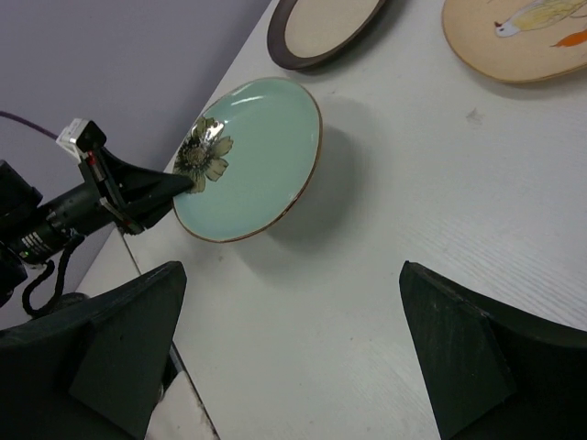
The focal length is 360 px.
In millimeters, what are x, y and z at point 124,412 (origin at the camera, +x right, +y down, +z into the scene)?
(-45, 53, 97)

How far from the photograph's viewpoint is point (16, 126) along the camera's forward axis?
1.854ft

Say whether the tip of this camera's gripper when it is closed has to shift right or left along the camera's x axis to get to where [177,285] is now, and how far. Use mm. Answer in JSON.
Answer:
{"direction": "left", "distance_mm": 44}

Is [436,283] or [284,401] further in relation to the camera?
[284,401]

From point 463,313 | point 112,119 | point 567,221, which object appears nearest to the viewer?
point 463,313

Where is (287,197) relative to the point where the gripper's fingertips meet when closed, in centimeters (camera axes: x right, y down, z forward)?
(-0.3, -4.0, 18.7)

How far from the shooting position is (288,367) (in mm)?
379

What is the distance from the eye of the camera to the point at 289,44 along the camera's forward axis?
0.544 meters

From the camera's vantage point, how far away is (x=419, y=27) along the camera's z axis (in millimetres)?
422

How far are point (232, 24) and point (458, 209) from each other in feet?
1.849

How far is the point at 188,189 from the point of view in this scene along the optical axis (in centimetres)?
42.4

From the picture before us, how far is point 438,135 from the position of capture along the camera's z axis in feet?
1.184

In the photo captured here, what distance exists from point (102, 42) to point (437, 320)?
0.659 metres

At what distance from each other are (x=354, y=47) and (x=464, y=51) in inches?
6.47

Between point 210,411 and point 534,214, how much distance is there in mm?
395

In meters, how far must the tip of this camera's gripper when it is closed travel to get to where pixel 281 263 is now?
0.286

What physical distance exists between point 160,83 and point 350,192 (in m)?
0.449

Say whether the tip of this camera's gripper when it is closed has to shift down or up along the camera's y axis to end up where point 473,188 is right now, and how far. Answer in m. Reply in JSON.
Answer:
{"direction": "up", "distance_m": 0.048}

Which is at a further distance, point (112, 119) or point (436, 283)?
point (112, 119)

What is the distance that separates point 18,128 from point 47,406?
657 mm

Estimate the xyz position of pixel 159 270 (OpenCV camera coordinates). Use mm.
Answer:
(-47, 19, 129)

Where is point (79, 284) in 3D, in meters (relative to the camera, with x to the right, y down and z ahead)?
(-0.443, 0.139, 0.753)

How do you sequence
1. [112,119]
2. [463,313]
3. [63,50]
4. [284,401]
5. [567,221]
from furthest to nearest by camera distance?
1. [112,119]
2. [63,50]
3. [284,401]
4. [567,221]
5. [463,313]

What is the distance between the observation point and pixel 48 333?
74mm

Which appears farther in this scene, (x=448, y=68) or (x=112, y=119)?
(x=112, y=119)

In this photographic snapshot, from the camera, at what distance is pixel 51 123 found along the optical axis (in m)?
0.589

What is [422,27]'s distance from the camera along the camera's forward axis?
419 mm
